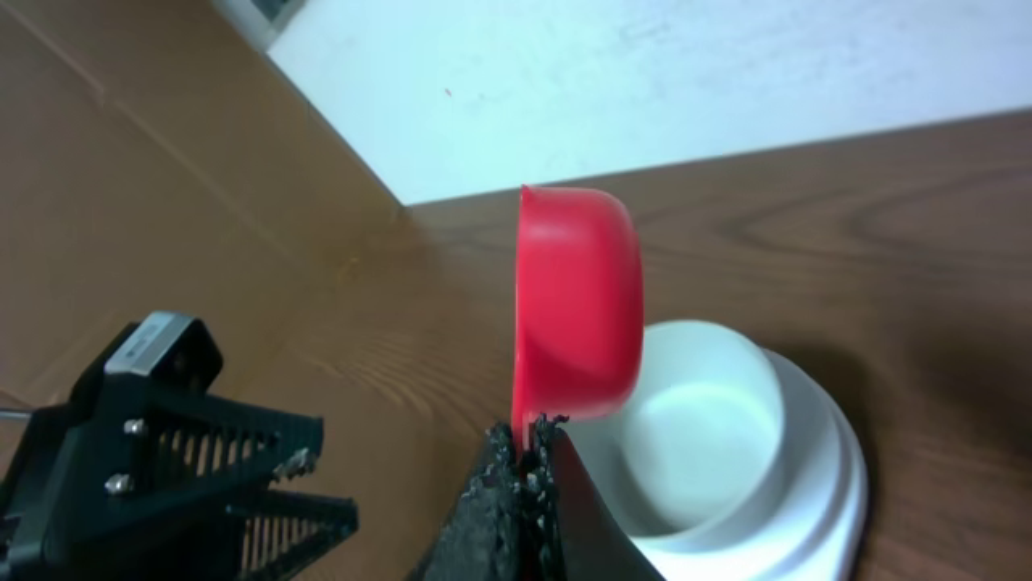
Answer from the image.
> Can you estimate how long the scoop is?
A. 5 centimeters B. 2 centimeters
A
